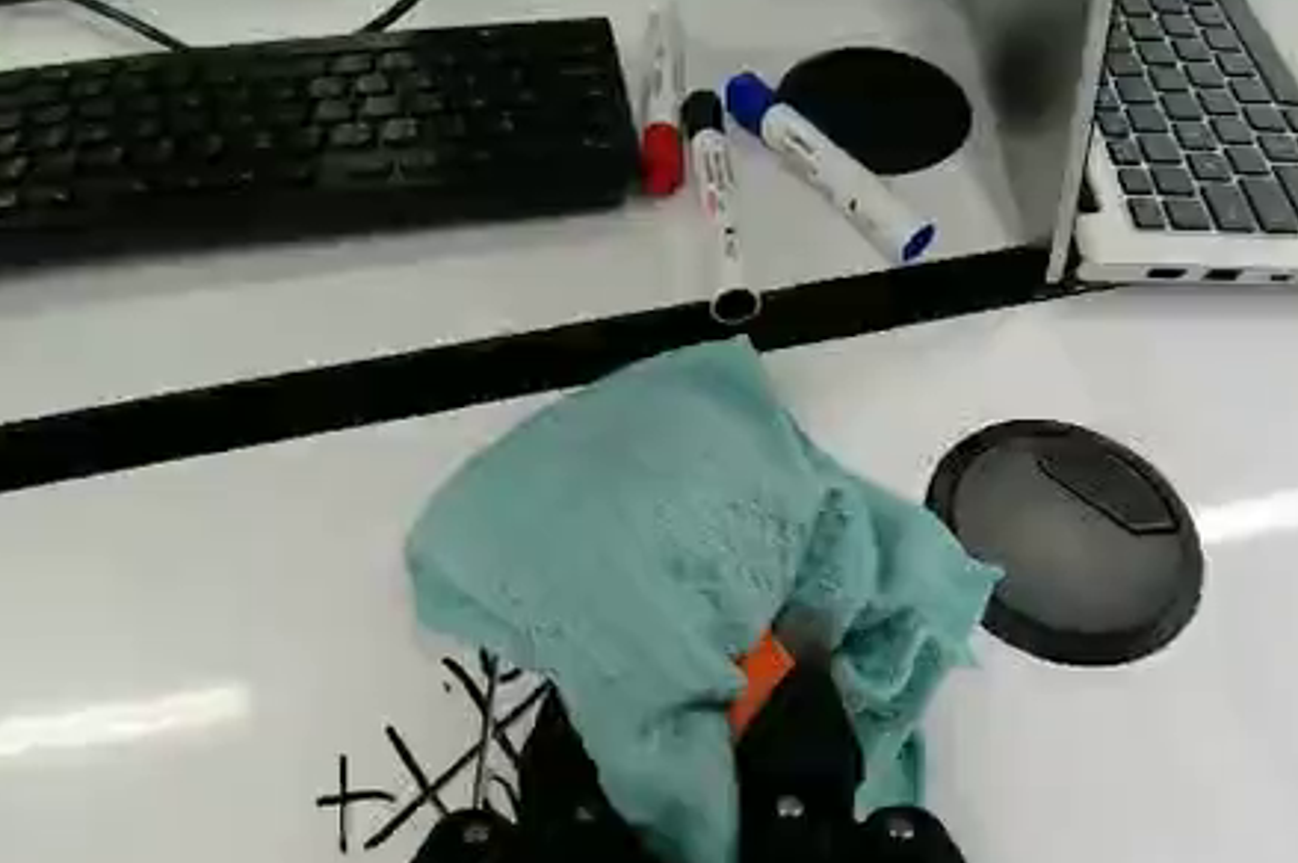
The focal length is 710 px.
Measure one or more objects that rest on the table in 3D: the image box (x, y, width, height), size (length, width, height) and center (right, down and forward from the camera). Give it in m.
whiteboard marker: [680, 92, 80, 233]; [0.112, 0.017, 0.018]; [0.028, -0.091, 0.301] m

